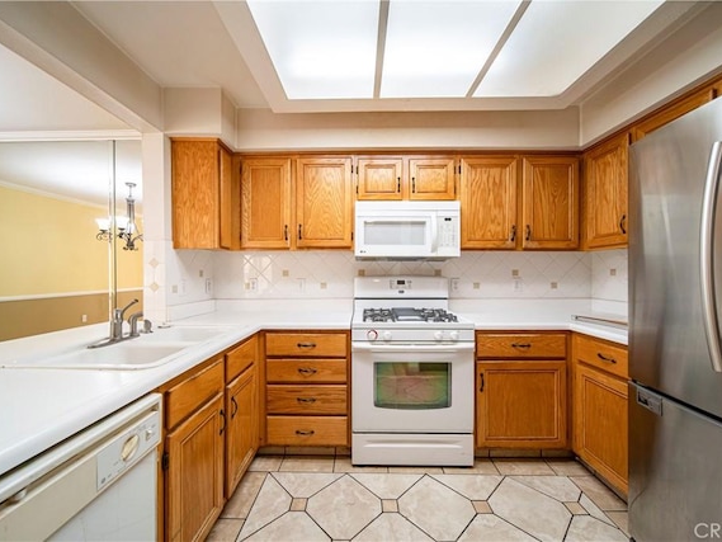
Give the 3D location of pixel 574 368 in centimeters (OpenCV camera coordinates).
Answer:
(135, 62, 202)

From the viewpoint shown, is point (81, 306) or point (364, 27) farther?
point (81, 306)

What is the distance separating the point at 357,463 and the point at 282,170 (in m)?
2.10

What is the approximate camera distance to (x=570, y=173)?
2.39 metres

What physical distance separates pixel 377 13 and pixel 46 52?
53.8 inches

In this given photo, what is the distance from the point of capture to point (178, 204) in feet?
7.12

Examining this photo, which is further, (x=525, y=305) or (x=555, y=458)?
(x=525, y=305)

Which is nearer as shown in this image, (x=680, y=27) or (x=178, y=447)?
(x=178, y=447)

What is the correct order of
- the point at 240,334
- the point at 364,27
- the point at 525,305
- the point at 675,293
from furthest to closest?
the point at 525,305 → the point at 240,334 → the point at 364,27 → the point at 675,293

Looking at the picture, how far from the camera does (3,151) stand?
231cm

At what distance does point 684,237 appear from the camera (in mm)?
1067

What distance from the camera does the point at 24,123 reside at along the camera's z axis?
7.12 ft

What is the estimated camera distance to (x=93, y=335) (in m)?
1.61

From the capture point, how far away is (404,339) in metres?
2.00

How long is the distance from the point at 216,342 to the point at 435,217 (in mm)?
1599

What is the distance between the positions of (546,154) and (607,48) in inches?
36.1

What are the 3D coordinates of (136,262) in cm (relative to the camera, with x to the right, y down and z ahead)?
(-150, -6, 214)

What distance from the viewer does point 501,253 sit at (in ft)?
8.71

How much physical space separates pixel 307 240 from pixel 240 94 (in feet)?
3.55

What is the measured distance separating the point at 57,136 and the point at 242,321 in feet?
5.95

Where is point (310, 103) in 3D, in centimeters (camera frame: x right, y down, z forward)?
(-32, -106, 202)

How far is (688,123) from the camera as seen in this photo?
3.48 ft

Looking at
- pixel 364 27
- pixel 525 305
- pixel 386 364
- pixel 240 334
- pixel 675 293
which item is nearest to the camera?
pixel 675 293
